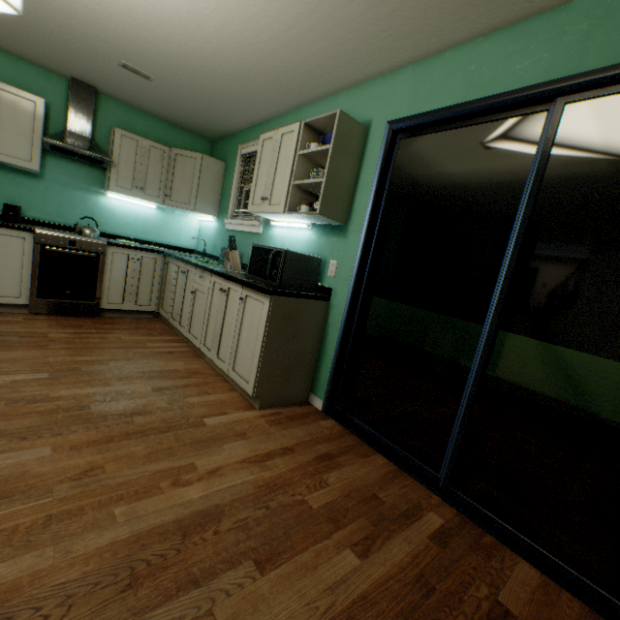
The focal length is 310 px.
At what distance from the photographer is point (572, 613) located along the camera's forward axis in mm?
1207

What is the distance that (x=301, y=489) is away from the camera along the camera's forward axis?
156cm

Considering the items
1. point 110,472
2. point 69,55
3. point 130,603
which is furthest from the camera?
point 69,55

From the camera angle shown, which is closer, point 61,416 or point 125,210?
point 61,416

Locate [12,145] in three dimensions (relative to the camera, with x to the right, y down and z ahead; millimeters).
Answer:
(-2888, -1592, 3006)

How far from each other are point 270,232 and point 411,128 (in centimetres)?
160

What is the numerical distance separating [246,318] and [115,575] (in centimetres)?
156

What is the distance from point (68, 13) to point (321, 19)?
191 centimetres

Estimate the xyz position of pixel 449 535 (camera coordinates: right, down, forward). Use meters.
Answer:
(0.66, 1.07, 1.47)

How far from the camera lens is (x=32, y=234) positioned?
121 inches

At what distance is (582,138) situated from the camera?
213 centimetres

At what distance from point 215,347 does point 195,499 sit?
56.9 inches

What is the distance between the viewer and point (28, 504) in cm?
119

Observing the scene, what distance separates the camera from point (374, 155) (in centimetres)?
221

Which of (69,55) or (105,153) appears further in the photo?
(105,153)

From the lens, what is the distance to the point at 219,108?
3268 mm

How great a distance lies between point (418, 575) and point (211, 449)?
1127 millimetres

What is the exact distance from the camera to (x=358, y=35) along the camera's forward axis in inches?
73.6

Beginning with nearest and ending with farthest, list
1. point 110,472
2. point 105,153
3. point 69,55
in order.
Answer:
1. point 110,472
2. point 69,55
3. point 105,153

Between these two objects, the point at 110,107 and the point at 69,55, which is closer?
the point at 69,55

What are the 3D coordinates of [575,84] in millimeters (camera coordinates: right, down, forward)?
(1177, -997, 1372)

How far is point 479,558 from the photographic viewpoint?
1373 mm

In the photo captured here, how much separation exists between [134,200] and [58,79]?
1315 mm
